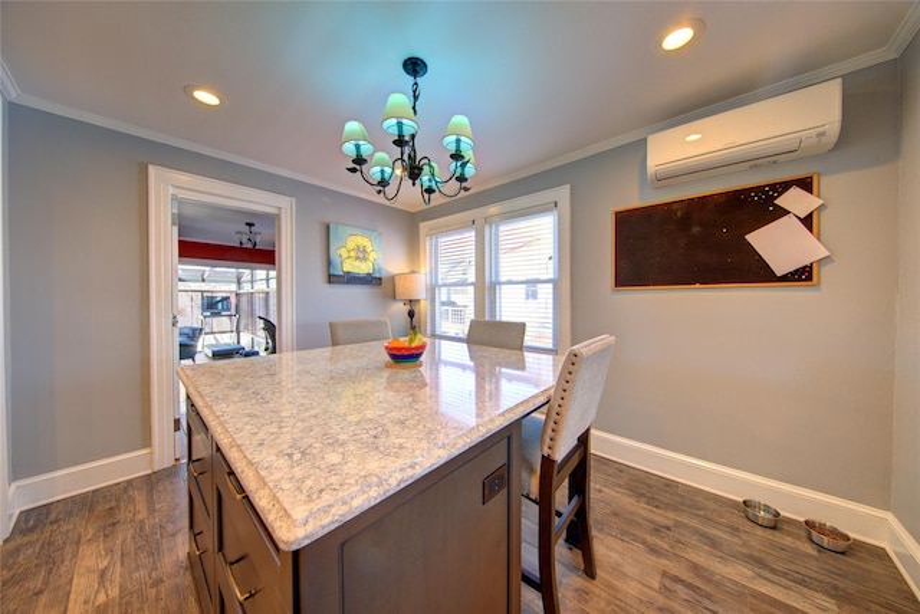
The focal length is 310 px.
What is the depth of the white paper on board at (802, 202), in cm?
168.5
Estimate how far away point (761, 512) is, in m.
1.708
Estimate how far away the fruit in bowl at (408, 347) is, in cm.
146.6
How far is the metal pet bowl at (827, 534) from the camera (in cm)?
152.8
